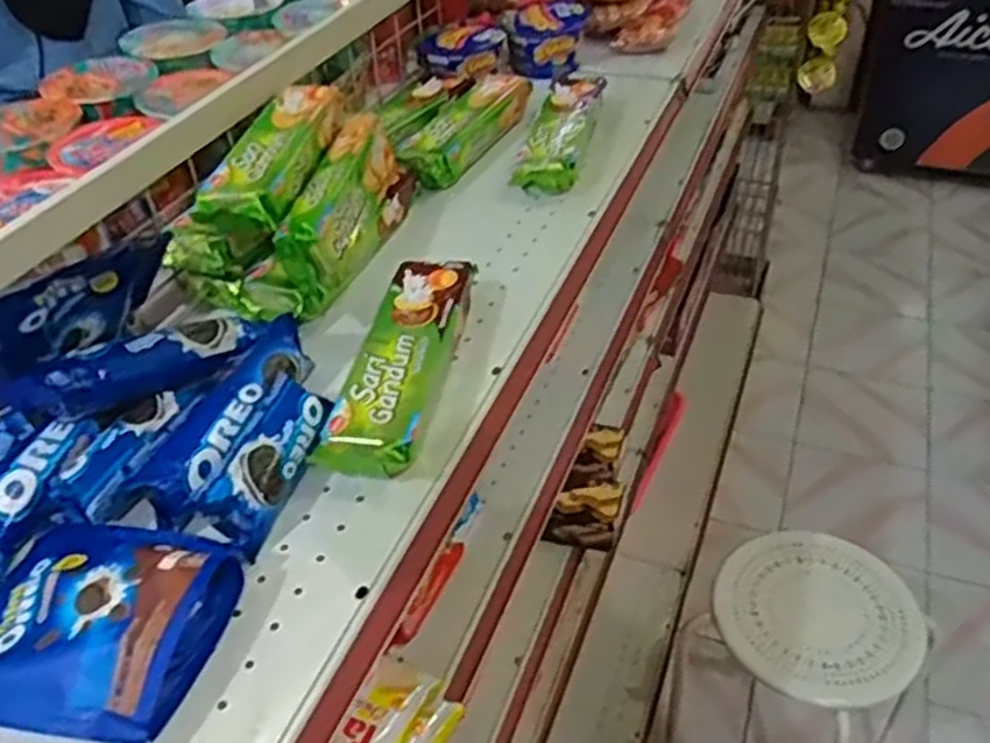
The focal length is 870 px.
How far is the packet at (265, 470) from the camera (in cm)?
54.8
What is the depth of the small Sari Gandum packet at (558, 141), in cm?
88.1
